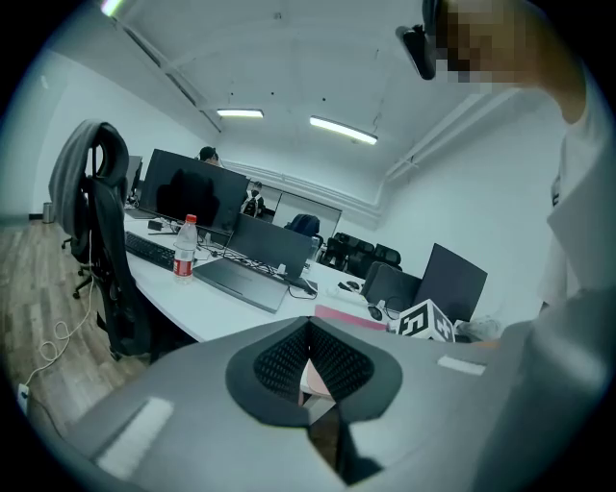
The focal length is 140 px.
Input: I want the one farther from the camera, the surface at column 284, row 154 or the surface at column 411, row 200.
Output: The surface at column 284, row 154.
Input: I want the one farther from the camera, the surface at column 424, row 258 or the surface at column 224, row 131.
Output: The surface at column 224, row 131.
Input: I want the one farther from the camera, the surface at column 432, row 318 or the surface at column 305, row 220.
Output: The surface at column 305, row 220.
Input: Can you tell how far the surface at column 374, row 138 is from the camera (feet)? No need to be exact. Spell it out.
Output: Six feet.
